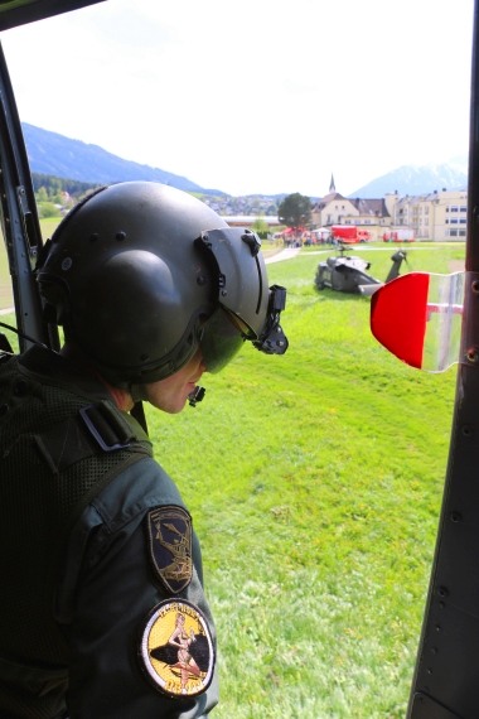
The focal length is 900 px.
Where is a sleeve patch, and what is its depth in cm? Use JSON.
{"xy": [178, 648], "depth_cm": 98.9}
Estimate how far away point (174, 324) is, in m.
1.138
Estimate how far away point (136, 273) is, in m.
1.110
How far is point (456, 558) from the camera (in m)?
1.186
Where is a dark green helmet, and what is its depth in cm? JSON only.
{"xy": [158, 283], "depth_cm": 111.7}
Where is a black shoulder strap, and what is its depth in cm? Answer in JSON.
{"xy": [91, 437], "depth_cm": 103.3}
